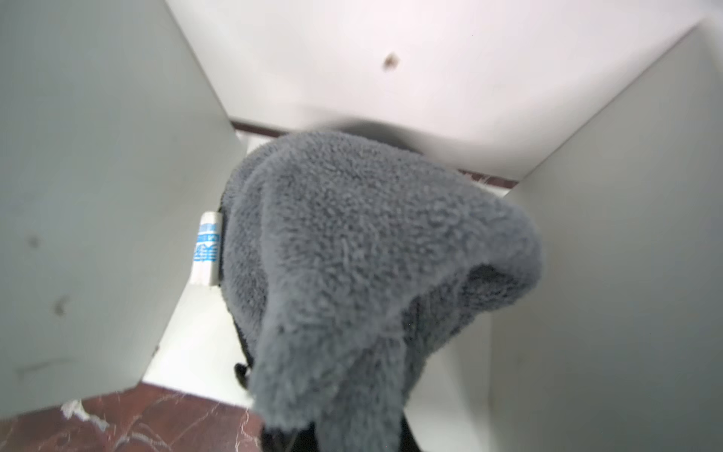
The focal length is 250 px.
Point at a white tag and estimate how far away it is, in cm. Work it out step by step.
Position in the image: (207, 247)
Edge pixels: (203, 285), (207, 212)
Apparent size = √((207 - 203)² + (285 - 212)²) = 73 px
Physical size ≈ 2.7 cm
Distance from the camera = focal length · physical size / apparent size = 250 · 2.7 / 73 = 9.2 cm
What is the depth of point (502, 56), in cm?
8.9
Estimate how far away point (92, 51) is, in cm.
8.1
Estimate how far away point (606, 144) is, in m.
0.10
